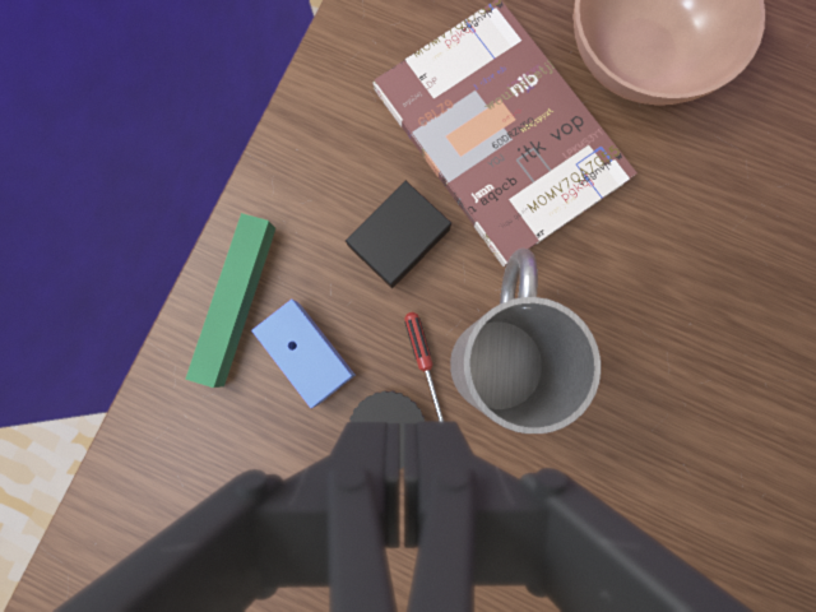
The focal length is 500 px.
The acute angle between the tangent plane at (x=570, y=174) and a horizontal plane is 0°.
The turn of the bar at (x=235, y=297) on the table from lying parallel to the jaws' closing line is 74°.
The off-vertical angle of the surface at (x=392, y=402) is 90°.
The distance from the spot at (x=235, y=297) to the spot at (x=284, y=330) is 4.3cm.
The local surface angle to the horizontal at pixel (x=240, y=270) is 0°.
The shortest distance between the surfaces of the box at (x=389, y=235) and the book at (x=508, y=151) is 1.7cm.
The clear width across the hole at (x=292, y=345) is 0.7cm.
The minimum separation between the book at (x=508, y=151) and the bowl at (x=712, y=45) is 1.7cm.
